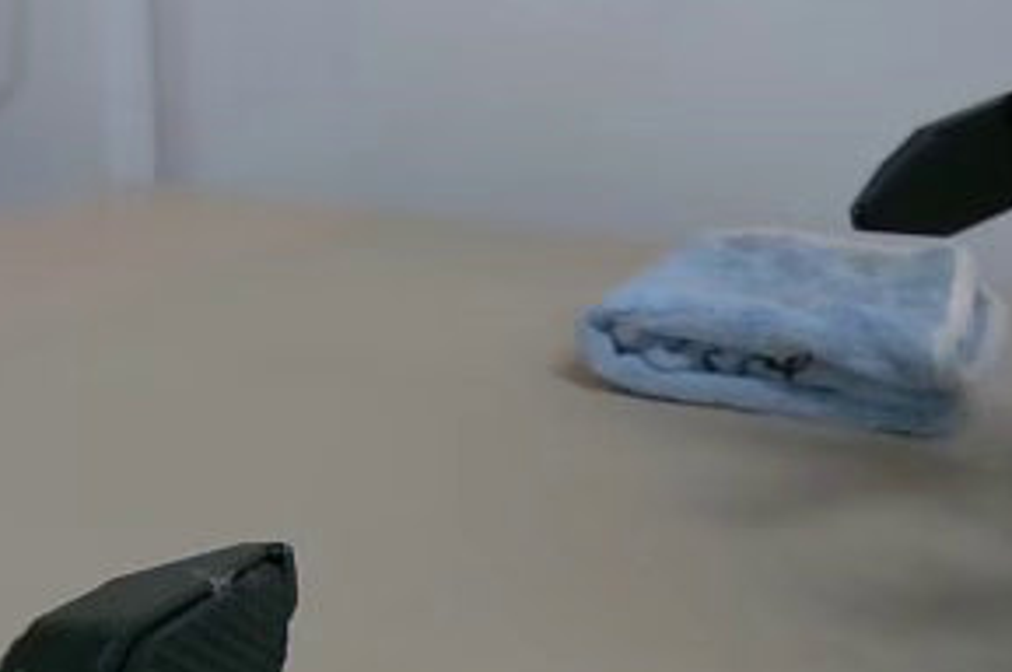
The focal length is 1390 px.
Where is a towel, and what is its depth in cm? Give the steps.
Location: (870, 330)
Edge pixels: (607, 298), (1000, 347)
Span in pixels = √((1000 - 607)² + (347 - 298)²) = 396 px
Physical span ≈ 14.9 cm
Distance = focal length × physical span / span in pixels = 1390 × 14.9 / 396 = 52.3 cm
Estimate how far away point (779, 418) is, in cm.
49.4
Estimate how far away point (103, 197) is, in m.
0.86
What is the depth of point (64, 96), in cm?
91.0
